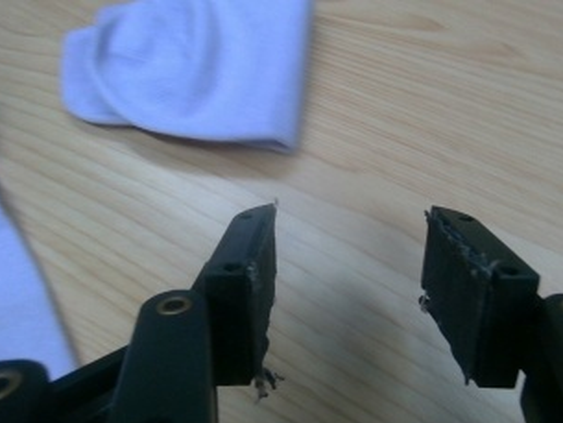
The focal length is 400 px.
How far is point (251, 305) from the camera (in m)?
0.073
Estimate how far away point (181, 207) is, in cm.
13.8
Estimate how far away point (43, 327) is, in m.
0.114
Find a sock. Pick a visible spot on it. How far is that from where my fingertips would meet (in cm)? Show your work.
Where the fingertips would meet: at (343, 244), depth ≈ 11.2 cm
Sock: at (185, 69), depth ≈ 15.1 cm
Forward = object depth − fingertip depth = 15.1 − 11.2 = 3.9 cm
Right of the fingertips ≈ -5.6 cm
Down from the fingertips ≈ -6.4 cm
Total distance = √(forward² + right² + down²) = √(3.9² + (-5.6)² + (-6.4)²) = 9.4 cm
